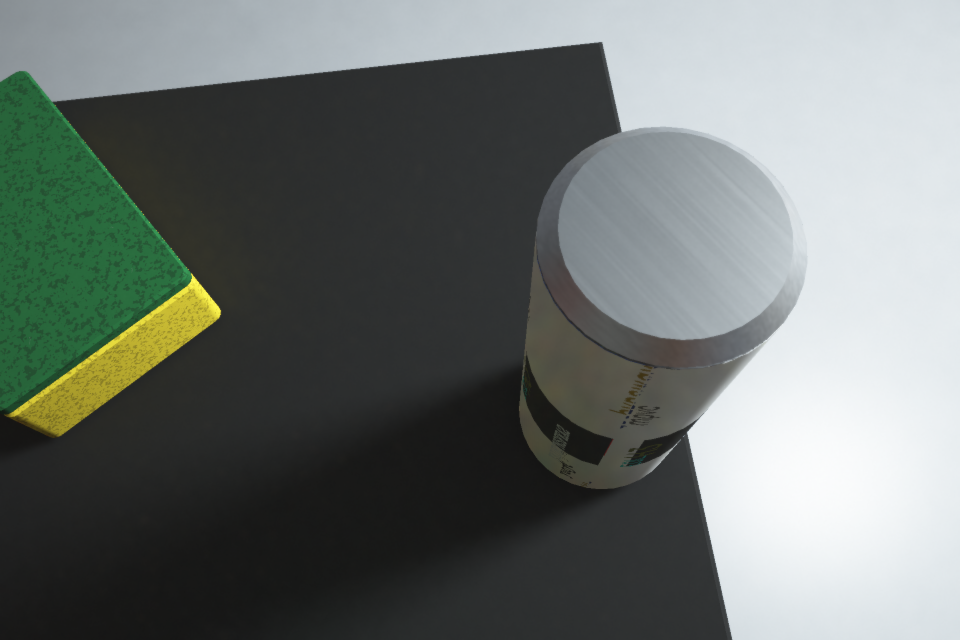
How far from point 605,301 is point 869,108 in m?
1.268

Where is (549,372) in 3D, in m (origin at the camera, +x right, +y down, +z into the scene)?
(0.016, 0.012, 0.193)

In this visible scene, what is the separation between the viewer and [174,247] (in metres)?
0.310

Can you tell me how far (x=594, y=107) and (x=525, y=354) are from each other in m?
0.147

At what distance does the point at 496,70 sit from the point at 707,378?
0.697ft

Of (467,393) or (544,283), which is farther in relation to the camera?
(467,393)

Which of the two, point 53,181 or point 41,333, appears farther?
point 53,181

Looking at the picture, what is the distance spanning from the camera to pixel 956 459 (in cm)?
104.7

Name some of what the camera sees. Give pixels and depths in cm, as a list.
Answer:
- can [650,297]: 15.4 cm

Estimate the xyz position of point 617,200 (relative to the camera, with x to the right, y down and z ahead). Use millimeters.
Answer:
(27, -23, 161)

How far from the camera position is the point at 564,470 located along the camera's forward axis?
25.8 cm

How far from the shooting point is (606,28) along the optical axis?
4.295 ft

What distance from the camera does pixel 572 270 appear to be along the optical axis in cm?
15.6

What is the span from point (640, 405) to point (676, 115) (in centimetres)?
114.8

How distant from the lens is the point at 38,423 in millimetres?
267

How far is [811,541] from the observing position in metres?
1.013

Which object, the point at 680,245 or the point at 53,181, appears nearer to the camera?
the point at 680,245

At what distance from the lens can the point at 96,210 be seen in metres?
0.274
